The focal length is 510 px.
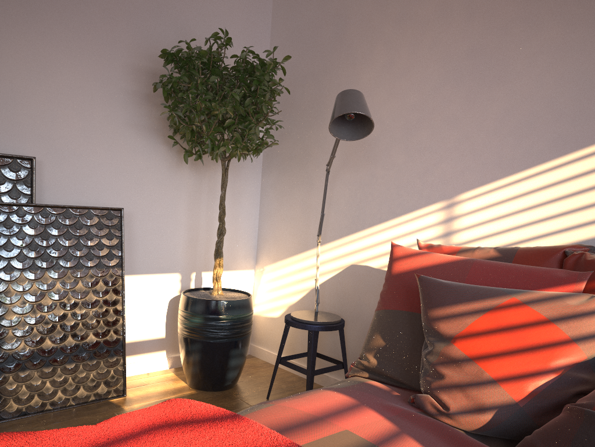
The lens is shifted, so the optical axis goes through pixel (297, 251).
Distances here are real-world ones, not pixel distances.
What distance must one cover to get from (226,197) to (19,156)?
4.25ft

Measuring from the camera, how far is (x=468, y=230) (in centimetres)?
246

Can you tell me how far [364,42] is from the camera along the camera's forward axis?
2921mm

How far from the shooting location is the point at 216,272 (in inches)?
119

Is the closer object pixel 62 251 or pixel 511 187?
pixel 511 187

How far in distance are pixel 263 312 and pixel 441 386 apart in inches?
86.9

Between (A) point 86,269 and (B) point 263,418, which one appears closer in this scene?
(B) point 263,418

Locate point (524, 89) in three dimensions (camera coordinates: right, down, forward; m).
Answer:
(1.00, -0.71, 2.25)

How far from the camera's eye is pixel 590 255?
1.88 metres

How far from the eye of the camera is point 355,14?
2.97 metres

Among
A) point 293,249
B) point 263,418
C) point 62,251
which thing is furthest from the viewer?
point 293,249

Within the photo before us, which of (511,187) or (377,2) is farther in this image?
(377,2)

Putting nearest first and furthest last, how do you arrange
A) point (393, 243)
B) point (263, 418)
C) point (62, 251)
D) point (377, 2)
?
point (263, 418), point (393, 243), point (62, 251), point (377, 2)

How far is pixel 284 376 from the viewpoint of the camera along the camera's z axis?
3304 millimetres

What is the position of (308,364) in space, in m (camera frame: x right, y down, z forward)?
(0.06, 0.59, 2.69)

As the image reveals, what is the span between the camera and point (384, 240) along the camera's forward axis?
2828 millimetres

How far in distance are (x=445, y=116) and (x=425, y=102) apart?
0.49 feet

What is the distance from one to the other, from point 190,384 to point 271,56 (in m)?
2.22

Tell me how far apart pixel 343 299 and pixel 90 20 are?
6.77ft

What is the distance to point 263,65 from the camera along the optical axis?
275 centimetres

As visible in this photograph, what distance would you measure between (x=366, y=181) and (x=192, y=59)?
1132mm

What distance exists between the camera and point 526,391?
1413 mm

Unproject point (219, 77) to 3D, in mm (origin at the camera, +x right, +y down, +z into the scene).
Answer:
(-421, -940, 2772)
